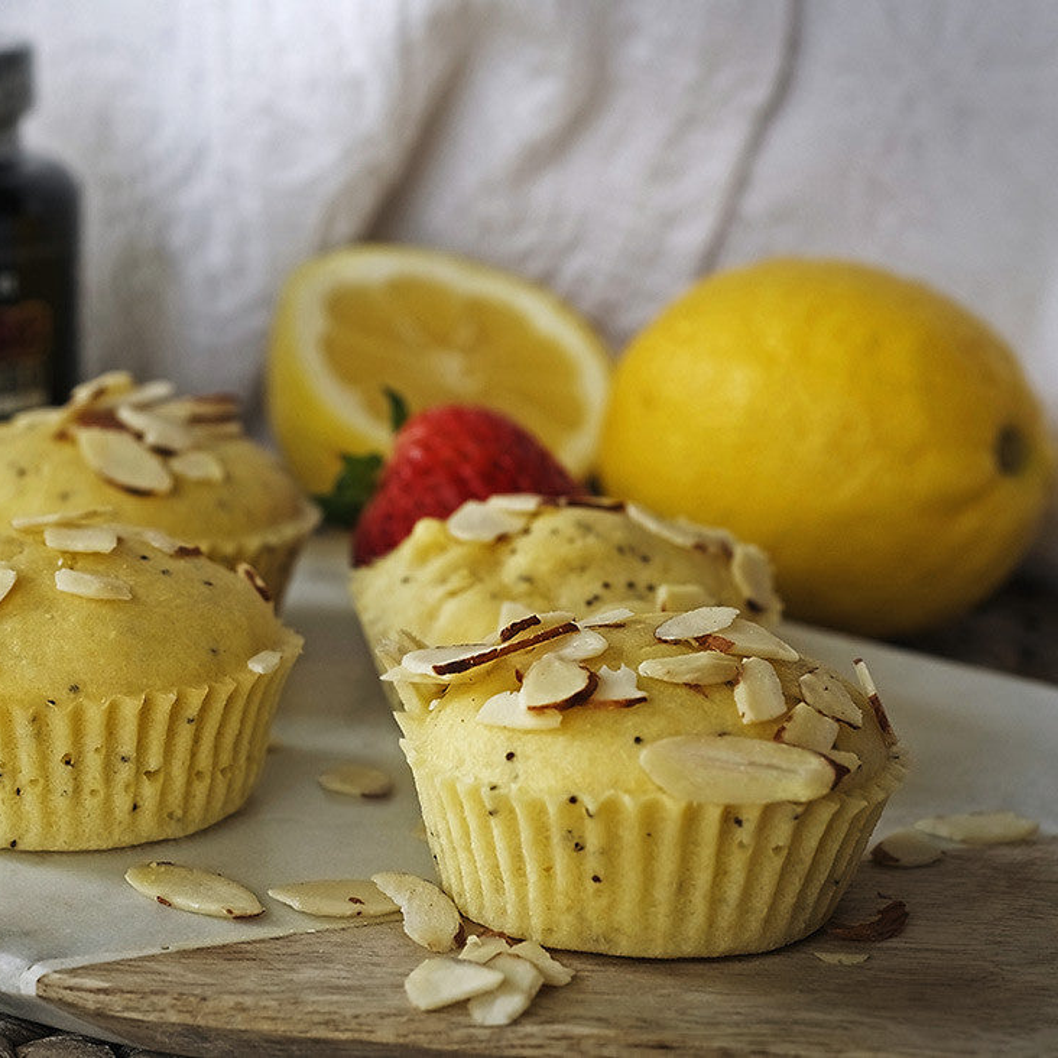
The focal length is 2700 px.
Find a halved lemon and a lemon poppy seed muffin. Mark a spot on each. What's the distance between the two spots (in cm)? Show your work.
Halved lemon: at (422, 356), depth ~ 57.9 cm
Lemon poppy seed muffin: at (643, 779), depth ~ 36.6 cm
Difference across the image ~ 7.3 cm
Depth difference = 57.9 - 36.6 = 21.3 cm
Straight-line distance = sqrt(difference across the image**2 + depth difference**2) = sqrt(7.3**2 + 21.3**2) = 22.5 cm
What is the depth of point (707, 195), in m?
0.589
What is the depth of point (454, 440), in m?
0.475
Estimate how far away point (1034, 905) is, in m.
0.391
